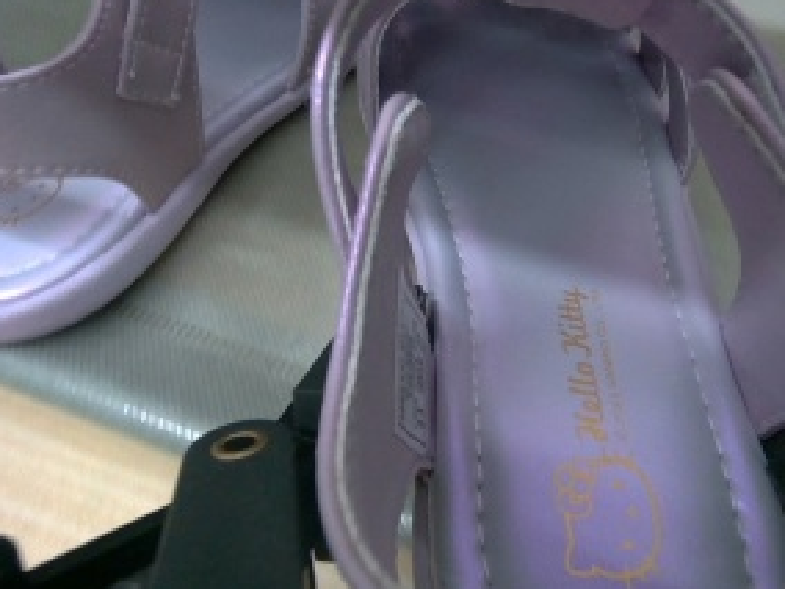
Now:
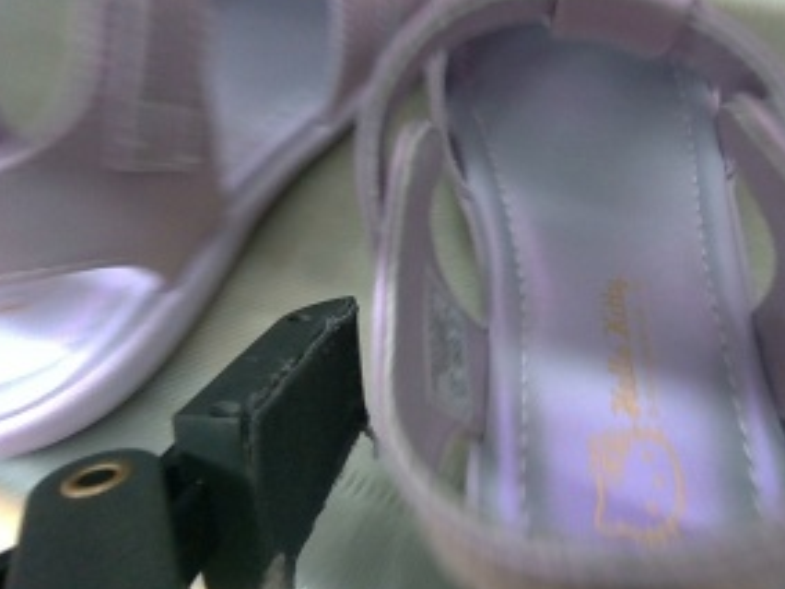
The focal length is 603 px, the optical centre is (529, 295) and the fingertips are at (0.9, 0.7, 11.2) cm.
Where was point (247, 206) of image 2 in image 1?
[219, 152]
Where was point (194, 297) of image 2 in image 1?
[170, 224]
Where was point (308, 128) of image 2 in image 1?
[275, 93]
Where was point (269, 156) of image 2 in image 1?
[240, 113]
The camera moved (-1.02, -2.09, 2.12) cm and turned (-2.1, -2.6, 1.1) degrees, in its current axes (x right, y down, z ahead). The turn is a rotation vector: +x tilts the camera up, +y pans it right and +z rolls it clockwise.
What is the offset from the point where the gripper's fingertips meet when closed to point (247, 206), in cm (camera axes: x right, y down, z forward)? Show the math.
In image 1: (219, 152)
Lens distortion: small
Corrected for the turn = (219, 152) rotated by (2.1, 2.6, -1.1) degrees = (247, 138)
Parallax in y = 138 - 206 = -68 px
Pixels from centre = 138 - 295 = -157 px
Depth = (focal length * move down - pixels from centre * move ahead) / parallax = (603 * (-2.09) - (-157) * 2.12) / (-68) = (-1260.27 - (-332.84)) / (-68) = -927.43 / (-68) = 13.6 cm
Right of the camera = (x - centre x) * depth / focal length = (247 - 529) * 13.6 / 603 = -6.4 cm
Down from the camera = (y - centre y) * depth / focal length = (206 - 295) * 13.6 / 603 = -2.0 cm
From the fingertips = (right, down, depth) - fingertips = (-6.4, -2.0, 13.6) - (0.9, 0.7, 11.2) = (-7.3, -2.7, 2.4) cm
If I closed now, would that point be between the fingertips? no
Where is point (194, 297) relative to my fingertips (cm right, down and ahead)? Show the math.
In image 1: (170, 224)
Lens distortion: small
Corrected for the turn = (170, 224) rotated by (2.1, 2.6, -1.1) degrees = (203, 210)
Parallax in y = 210 - 297 = -87 px
Pixels from centre = 210 - 295 = -85 px
Depth = (focal length * move down - pixels from centre * move ahead) / parallax = (603 * (-2.09) - (-85) * 2.12) / (-87) = (-1260.27 - (-180.2)) / (-87) = -1080.07 / (-87) = 12.4 cm
Right of the camera = (x - centre x) * depth / focal length = (194 - 529) * 12.4 / 603 = -6.9 cm
Down from the camera = (y - centre y) * depth / focal length = (297 - 295) * 12.4 / 603 = 0.0 cm
From the fingertips = (right, down, depth) - fingertips = (-6.9, 0.0, 12.4) - (0.9, 0.7, 11.2) = (-7.8, -0.7, 1.2) cm
If I closed now, would that point be between the fingertips? no
